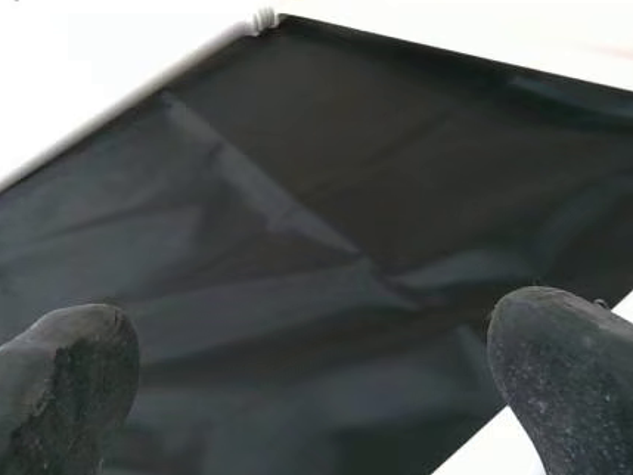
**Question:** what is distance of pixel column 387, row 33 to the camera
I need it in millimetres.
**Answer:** 551 millimetres

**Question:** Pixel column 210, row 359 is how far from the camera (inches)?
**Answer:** 13.0 inches

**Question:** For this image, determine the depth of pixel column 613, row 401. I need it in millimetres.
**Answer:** 74 millimetres

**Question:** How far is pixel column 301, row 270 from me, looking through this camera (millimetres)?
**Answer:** 365 millimetres

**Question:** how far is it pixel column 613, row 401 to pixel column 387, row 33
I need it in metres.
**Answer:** 0.517 metres

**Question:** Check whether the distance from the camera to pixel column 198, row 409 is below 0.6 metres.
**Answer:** Yes

